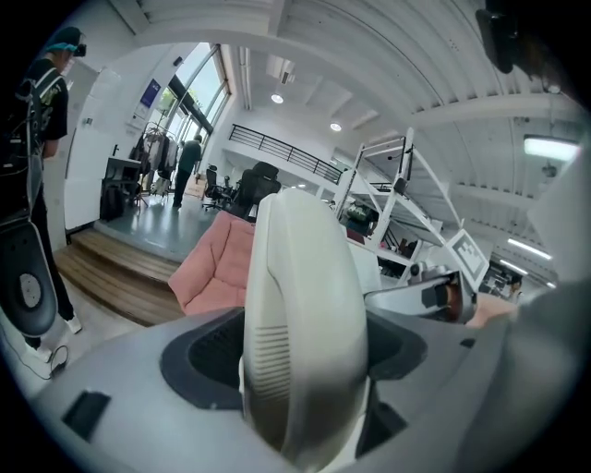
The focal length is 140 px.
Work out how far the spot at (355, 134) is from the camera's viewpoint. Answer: about 5.89 m
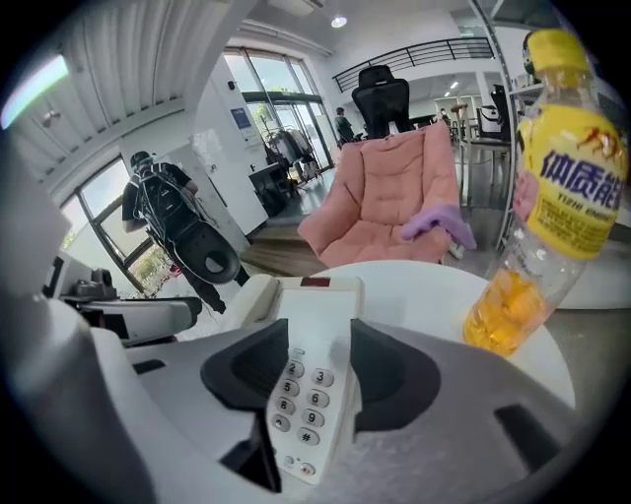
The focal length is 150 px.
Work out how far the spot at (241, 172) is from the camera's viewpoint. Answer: about 2.03 m
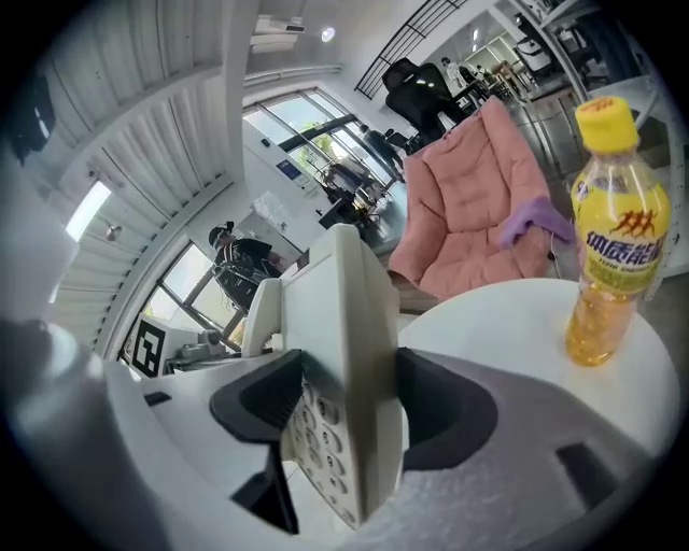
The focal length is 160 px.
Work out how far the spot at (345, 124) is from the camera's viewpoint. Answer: about 4.21 m
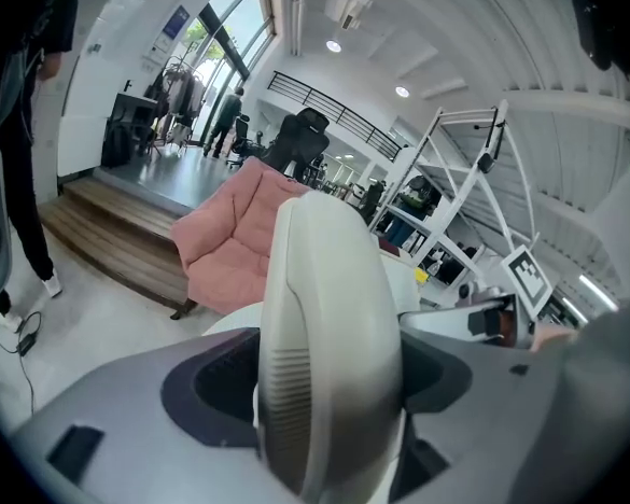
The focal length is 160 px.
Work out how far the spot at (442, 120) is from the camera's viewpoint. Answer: about 0.85 m
